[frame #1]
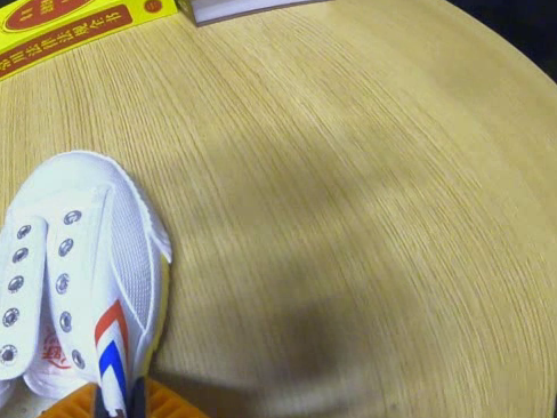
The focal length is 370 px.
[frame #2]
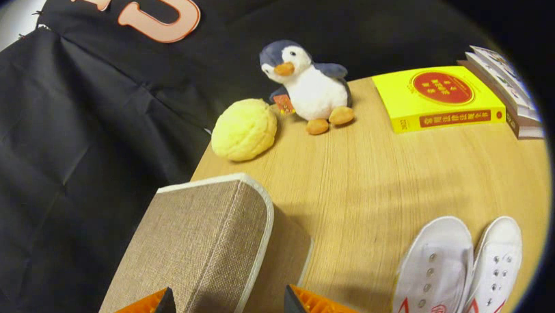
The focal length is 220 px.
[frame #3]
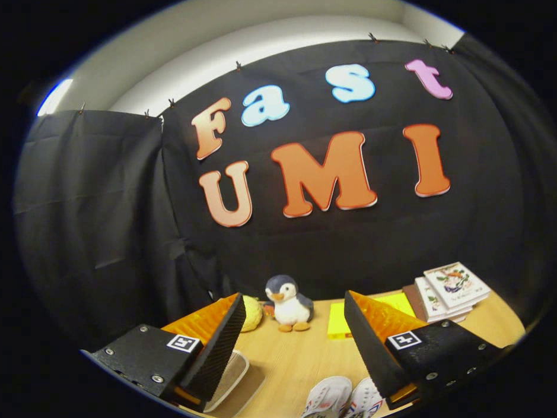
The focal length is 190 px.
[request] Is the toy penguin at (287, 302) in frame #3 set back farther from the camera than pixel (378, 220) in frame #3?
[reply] no
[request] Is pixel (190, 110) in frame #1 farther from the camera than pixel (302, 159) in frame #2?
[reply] no
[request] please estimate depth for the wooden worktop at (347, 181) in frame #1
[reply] 228 millimetres
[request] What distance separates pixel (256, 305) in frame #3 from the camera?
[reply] 584 millimetres
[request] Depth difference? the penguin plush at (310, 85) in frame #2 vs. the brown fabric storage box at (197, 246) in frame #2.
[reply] 234 millimetres
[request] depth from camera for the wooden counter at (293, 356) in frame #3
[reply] 375 millimetres
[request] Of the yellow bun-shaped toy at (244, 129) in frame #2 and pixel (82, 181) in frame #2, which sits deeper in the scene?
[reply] pixel (82, 181) in frame #2
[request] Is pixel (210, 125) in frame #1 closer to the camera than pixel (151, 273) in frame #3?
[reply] yes
